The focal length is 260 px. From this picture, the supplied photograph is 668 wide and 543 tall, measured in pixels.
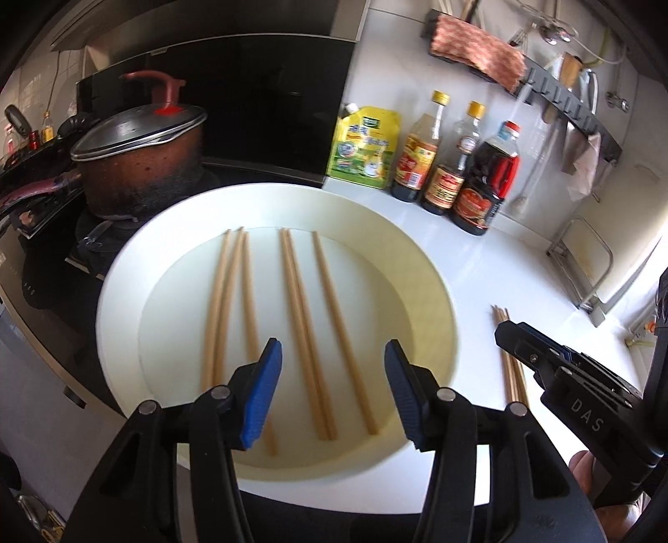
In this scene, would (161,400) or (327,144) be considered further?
(327,144)

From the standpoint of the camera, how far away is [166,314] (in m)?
0.20

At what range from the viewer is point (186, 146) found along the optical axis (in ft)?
0.76

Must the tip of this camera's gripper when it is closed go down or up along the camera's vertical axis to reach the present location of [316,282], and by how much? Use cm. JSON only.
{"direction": "up", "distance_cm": 3.2}

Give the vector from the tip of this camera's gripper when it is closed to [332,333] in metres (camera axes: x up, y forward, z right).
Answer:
(-0.013, 0.093, 0.000)

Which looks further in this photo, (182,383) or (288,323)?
(288,323)

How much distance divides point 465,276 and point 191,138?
436mm

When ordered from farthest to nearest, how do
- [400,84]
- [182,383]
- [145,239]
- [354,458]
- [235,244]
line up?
1. [400,84]
2. [235,244]
3. [145,239]
4. [182,383]
5. [354,458]

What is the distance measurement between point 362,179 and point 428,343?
406 mm

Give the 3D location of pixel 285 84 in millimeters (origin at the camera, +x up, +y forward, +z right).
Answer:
(362, 366, -89)

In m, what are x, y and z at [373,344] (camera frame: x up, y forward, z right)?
(-0.058, 0.225, 0.036)

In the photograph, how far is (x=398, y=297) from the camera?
0.27m

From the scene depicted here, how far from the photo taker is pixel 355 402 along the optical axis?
0.596 ft

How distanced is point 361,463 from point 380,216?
237mm

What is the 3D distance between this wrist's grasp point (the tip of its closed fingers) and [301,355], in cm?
7.9

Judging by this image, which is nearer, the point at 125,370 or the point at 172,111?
the point at 125,370

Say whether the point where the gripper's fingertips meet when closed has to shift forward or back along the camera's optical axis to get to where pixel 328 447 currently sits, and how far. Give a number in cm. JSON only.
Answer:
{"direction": "forward", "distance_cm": 2.1}

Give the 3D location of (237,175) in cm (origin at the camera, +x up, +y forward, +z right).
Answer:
(21.0, 45.6, -19.3)

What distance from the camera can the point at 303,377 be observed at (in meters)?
0.19

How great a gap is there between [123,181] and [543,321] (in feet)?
2.13

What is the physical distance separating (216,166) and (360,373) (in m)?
0.51

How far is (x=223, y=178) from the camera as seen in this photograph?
44.1cm

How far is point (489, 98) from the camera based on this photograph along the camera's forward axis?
366mm

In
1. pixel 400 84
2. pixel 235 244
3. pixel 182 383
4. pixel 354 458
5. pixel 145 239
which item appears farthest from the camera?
pixel 400 84

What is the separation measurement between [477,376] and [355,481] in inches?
7.16

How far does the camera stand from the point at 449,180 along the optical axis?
446 millimetres

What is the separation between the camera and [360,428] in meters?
0.17
